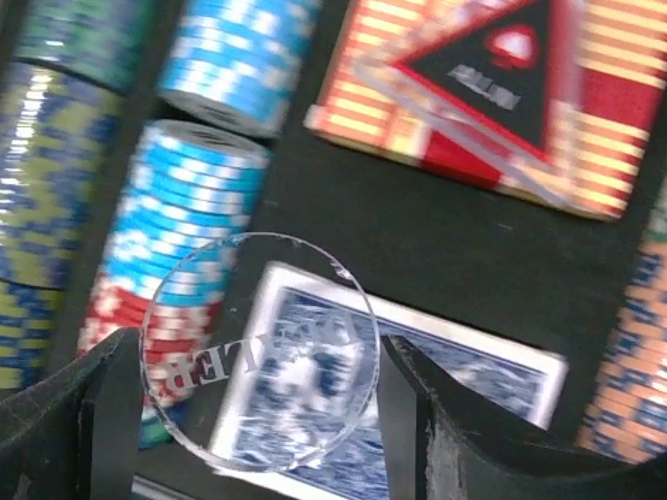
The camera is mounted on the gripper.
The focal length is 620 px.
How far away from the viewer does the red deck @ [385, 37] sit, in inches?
7.3 inches

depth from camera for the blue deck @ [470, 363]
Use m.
0.178 meters

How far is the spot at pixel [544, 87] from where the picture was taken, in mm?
173 millimeters

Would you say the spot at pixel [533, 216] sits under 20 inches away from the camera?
yes

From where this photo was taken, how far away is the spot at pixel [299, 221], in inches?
7.5 inches

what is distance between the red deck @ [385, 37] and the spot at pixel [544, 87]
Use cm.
4.8 centimeters

